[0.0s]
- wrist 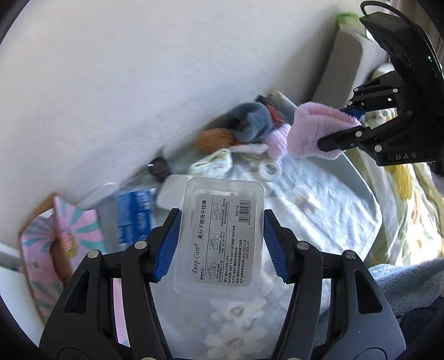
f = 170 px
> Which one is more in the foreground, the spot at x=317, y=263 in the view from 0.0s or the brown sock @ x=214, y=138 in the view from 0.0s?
Pretty sure it's the spot at x=317, y=263 in the view from 0.0s.
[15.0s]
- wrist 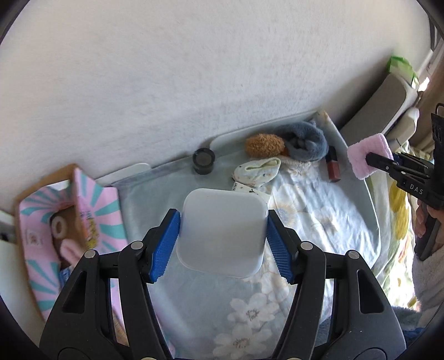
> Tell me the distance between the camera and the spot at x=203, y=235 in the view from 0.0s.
I'd say 0.107 m.
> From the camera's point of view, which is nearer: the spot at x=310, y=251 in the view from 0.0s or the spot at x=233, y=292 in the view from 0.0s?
The spot at x=310, y=251 in the view from 0.0s is nearer.
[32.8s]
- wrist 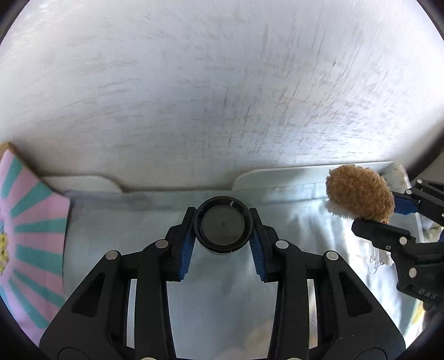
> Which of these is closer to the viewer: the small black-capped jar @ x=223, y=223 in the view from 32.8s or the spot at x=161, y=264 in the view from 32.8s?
I'd say the spot at x=161, y=264 in the view from 32.8s.
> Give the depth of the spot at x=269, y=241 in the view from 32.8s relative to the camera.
I'd estimate 0.087 m.
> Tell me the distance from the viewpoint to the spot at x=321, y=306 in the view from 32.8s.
About 0.051 m from the camera.
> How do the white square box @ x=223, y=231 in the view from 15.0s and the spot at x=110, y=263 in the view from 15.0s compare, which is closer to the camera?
Looks like the spot at x=110, y=263 in the view from 15.0s.
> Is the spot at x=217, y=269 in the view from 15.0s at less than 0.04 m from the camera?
no
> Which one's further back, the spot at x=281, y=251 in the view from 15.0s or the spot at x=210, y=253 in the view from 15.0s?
My answer is the spot at x=210, y=253 in the view from 15.0s.
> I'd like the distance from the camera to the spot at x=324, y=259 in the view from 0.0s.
Estimated at 0.067 m.
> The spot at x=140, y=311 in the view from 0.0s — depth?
Estimated at 0.042 m.
